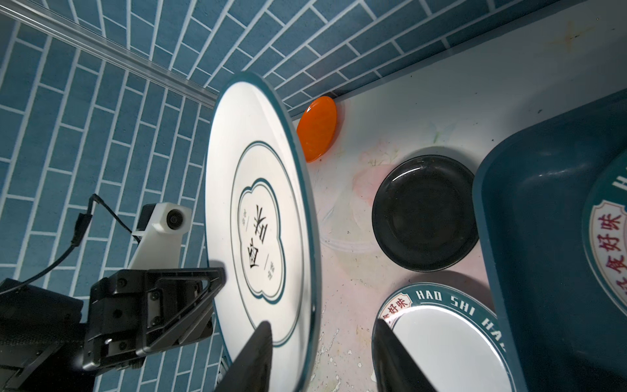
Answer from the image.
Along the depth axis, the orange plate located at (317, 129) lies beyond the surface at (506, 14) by 9.6 inches.
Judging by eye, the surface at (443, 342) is 10.6 inches from the camera.
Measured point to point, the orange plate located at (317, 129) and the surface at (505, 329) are 18.5 inches apart.
